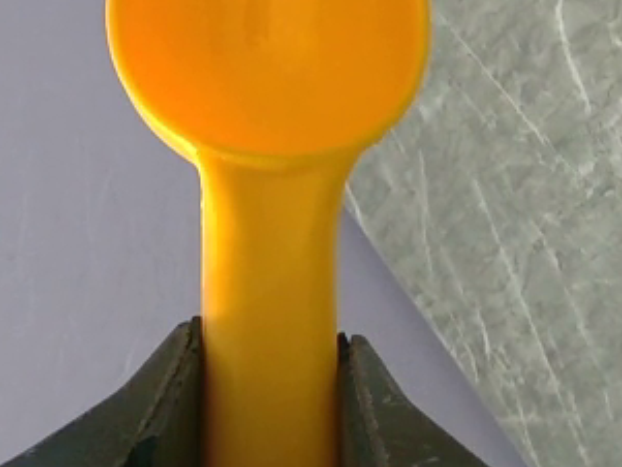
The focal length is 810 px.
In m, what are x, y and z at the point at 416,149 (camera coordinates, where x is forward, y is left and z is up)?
(0.455, -0.059, 0.047)

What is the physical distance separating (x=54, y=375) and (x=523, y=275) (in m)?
0.296

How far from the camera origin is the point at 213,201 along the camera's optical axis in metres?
0.127

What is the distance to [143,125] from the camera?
587 mm

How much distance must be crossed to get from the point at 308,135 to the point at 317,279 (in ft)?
0.074

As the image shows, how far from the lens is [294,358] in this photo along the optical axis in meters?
0.127

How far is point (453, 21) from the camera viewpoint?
382mm

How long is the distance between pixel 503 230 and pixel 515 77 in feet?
0.303

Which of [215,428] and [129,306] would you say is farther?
[129,306]

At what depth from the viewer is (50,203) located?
1.799 ft

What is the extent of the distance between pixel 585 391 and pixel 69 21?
1.439 ft

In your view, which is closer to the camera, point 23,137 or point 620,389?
point 620,389

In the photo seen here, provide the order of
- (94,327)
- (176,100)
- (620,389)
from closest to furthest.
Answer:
1. (176,100)
2. (620,389)
3. (94,327)

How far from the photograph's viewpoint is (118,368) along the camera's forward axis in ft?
1.719

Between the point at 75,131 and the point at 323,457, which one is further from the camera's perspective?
the point at 75,131

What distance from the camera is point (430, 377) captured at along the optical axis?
57.6cm

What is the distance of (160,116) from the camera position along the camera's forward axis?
0.127 m

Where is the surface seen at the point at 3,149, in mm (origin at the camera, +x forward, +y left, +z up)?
(552, 210, 57)

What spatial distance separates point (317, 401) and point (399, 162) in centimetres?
35.5

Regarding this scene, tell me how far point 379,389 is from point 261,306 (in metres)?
0.024

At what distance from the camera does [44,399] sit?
505 millimetres

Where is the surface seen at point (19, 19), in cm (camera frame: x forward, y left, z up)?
(58.8, 21.1, 15.5)

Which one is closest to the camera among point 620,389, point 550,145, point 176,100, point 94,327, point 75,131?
point 176,100
